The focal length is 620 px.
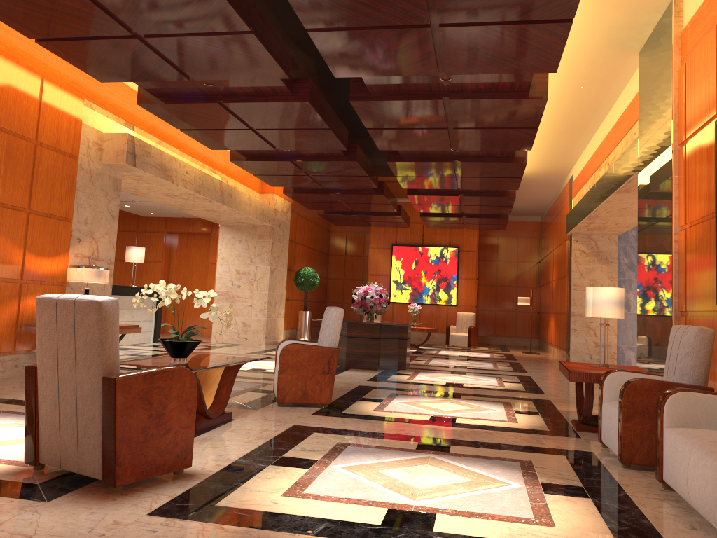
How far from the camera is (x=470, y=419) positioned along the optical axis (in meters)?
5.67

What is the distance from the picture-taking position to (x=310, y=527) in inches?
108

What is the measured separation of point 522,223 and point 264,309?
976 centimetres

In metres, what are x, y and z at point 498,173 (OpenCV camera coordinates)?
(2.31, -1.17, 10.25)

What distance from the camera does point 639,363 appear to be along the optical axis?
275 inches

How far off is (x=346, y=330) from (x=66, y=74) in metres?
5.43

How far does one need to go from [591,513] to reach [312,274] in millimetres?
13444

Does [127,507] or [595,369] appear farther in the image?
[595,369]

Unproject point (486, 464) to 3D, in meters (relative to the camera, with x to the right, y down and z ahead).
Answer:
(0.83, 1.43, 4.03)

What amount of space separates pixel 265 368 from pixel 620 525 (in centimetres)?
679

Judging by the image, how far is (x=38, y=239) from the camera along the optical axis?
7.23 meters

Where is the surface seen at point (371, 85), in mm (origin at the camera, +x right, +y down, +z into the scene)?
(141, -1729, 6746)

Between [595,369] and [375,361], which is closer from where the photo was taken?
[595,369]

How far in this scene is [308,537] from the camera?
261cm

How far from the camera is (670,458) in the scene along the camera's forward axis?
3.43 meters

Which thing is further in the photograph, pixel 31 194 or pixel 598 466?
pixel 31 194

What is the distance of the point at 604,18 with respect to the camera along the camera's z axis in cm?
665

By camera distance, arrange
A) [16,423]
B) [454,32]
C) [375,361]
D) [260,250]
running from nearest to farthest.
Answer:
[16,423], [454,32], [375,361], [260,250]

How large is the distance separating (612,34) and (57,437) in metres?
6.74

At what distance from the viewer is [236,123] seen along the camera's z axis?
26.7 feet

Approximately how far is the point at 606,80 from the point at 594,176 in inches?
103

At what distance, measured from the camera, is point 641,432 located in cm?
408

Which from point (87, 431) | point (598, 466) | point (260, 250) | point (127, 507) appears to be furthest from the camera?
point (260, 250)
